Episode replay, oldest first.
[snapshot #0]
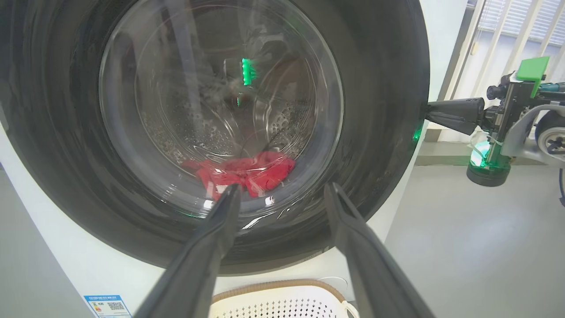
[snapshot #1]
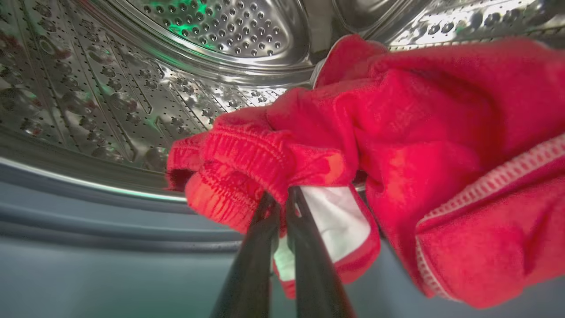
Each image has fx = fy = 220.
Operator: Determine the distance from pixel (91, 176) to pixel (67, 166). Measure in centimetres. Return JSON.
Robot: {"value_cm": 1.5}
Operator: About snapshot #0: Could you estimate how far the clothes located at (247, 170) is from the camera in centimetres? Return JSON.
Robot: {"value_cm": 39.5}
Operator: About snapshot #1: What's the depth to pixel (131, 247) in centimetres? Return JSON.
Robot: {"value_cm": 11.6}
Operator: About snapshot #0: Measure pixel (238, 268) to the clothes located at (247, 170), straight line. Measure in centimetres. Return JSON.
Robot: {"value_cm": 16.8}
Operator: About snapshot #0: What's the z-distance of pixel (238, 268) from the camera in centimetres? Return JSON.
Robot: {"value_cm": 35.3}
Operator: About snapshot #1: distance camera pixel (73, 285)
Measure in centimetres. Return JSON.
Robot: {"value_cm": 9.5}
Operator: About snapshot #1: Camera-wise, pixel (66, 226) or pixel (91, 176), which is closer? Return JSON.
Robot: {"value": "pixel (66, 226)"}
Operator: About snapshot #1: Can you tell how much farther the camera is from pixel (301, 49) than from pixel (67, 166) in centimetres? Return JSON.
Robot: {"value_cm": 20.7}
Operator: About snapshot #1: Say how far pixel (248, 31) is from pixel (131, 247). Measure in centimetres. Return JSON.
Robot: {"value_cm": 32.7}
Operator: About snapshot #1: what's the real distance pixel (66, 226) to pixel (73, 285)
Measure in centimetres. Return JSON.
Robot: {"value_cm": 3.2}
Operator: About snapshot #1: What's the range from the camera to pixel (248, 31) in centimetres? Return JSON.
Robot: {"value_cm": 31.9}
